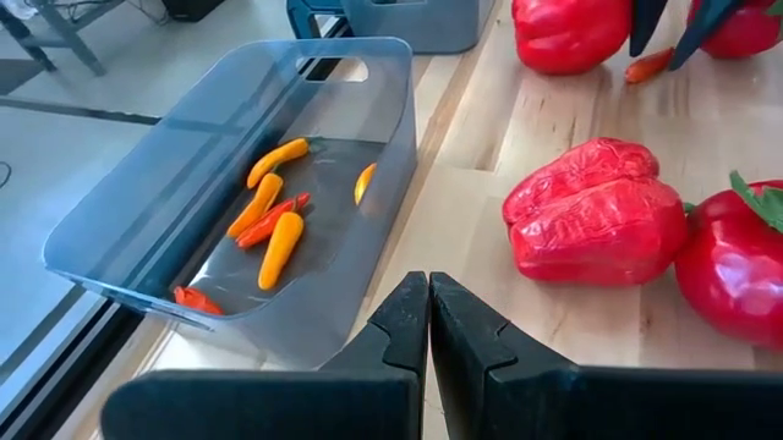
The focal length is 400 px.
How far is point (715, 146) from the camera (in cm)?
24.7
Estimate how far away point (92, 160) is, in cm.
203.2
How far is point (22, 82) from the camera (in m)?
2.881
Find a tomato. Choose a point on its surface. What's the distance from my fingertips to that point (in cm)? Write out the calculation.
Where the fingertips would meet: at (431, 292), depth ≈ 11.0 cm
Tomato: at (746, 257), depth ≈ 14.6 cm
Forward = object depth - fingertip depth = 14.6 - 11.0 = 3.6 cm
Right of the fingertips ≈ 12.2 cm
Down from the fingertips ≈ -0.6 cm
Straight-line distance = √(forward² + right² + down²) = √(3.6² + 12.2² + (-0.6)²) = 12.7 cm
